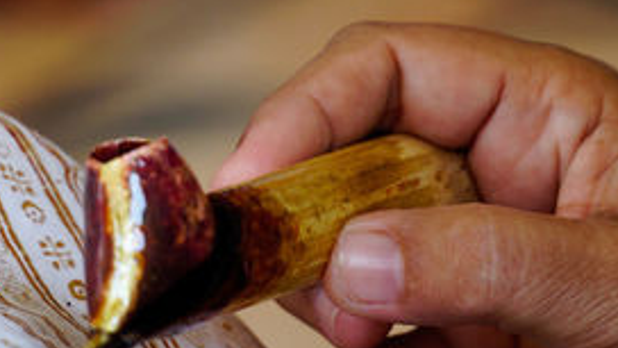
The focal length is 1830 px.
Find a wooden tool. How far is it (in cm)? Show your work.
Location: (232, 230)
Edges: (87, 271), (460, 162)
Apparent span = sqrt((460 - 87)**2 + (271 - 162)**2) = 389 px
Physical span ~ 7.2 cm
Distance = focal length * physical span / apparent span = 1830 * 7.2 / 389 = 33.9 cm
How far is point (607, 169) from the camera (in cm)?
46.6
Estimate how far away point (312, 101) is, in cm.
47.0
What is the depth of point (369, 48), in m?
0.486
